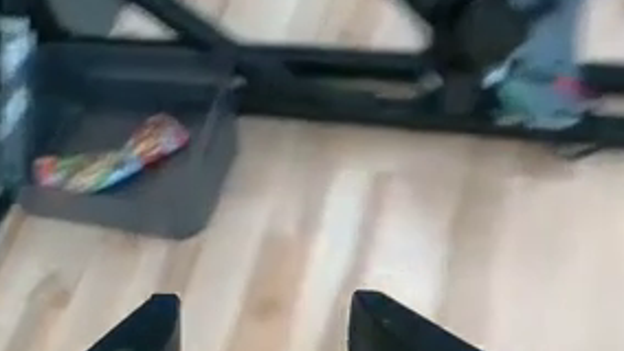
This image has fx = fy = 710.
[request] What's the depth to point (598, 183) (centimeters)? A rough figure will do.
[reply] Somewhere near 55 cm.
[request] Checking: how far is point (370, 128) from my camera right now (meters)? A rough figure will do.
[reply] Depth: 0.61 m.
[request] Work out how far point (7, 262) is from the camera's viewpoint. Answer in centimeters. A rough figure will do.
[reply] Point (7, 262) sits about 57 cm away.
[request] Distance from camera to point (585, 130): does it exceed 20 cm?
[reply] yes
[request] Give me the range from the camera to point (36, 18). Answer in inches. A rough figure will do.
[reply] Roughly 24 in from the viewpoint.
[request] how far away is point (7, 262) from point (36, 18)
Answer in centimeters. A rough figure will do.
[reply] They're about 21 cm apart.
